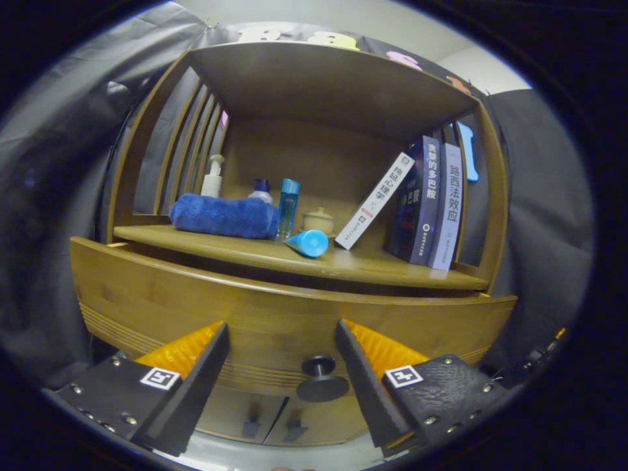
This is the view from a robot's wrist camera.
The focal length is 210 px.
> Which sits in front relative to the camera, the rolled blue towel at (x=224, y=216) or the white book at (x=375, y=200)?
The rolled blue towel.
> In terms of distance from the camera, by what margin does the small blue-capped bottle at (x=260, y=190) exceed the light blue cap-shaped container at (x=309, y=243)?
About 9.7 inches.
> Find the distance between the spot at (x=389, y=254) and the light blue cap-shaped container at (x=309, y=243).
About 10.9 inches.
> Depth check: which is nearer the camera, the spot at (x=169, y=237) or the spot at (x=389, y=254)?
The spot at (x=169, y=237).
> Would the spot at (x=216, y=337) be farther from the viewpoint than the white pump bottle at (x=213, y=176)?
No.
